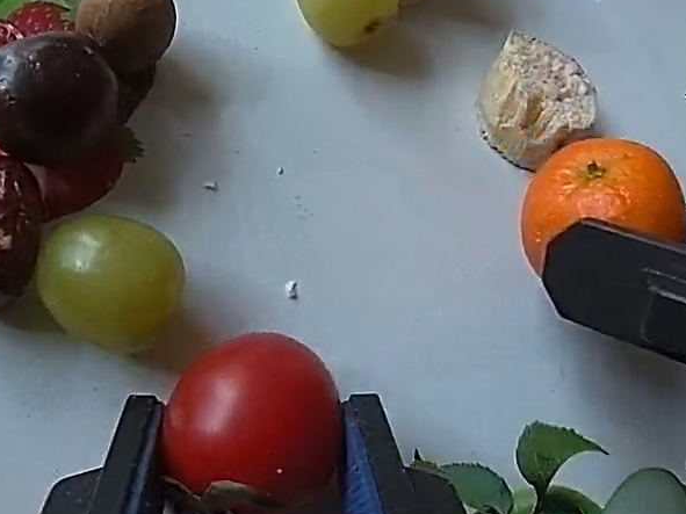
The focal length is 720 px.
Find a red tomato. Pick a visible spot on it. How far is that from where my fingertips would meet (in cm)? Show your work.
Where the fingertips would meet: pixel (249, 419), depth ≈ 13.1 cm
Red tomato: pixel (257, 415), depth ≈ 10.6 cm
Ahead = object depth - fingertip depth = 10.6 - 13.1 = -2.5 cm
Right of the fingertips ≈ 0.1 cm
Down from the fingertips ≈ -0.7 cm
Distance = sqrt(ahead^2 + right^2 + down^2) = sqrt((-2.5)^2 + 0.1^2 + (-0.7)^2) = 2.6 cm
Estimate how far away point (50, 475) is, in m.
0.121
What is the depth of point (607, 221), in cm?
12.2
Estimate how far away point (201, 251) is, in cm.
14.4
